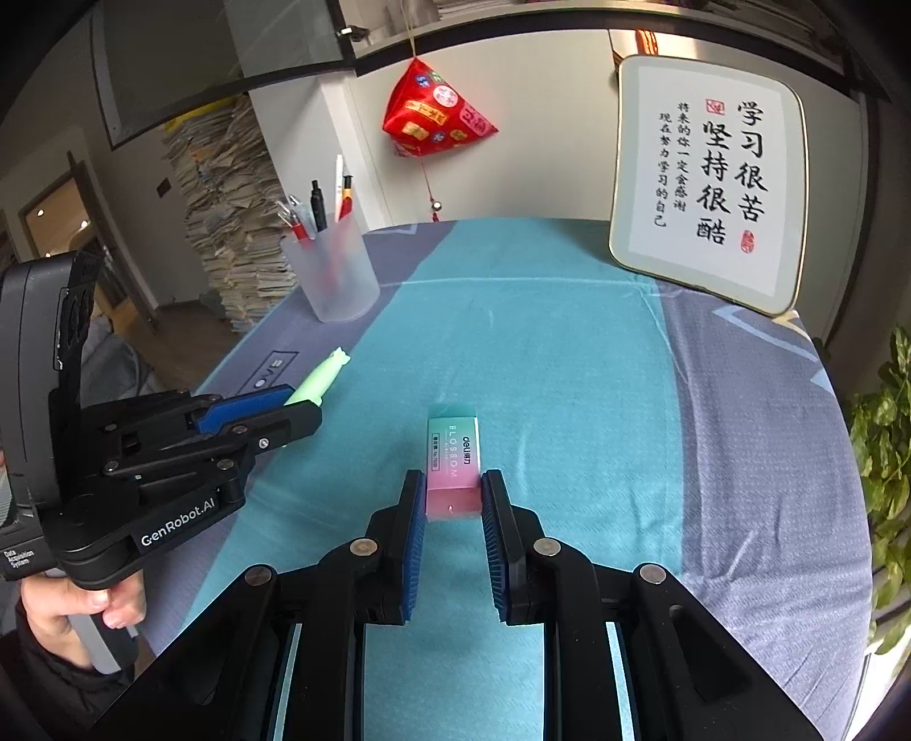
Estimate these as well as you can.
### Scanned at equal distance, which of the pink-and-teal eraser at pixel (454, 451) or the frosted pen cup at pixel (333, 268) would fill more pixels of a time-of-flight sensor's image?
the frosted pen cup

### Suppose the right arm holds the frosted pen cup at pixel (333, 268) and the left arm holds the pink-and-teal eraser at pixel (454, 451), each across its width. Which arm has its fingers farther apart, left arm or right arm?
right arm

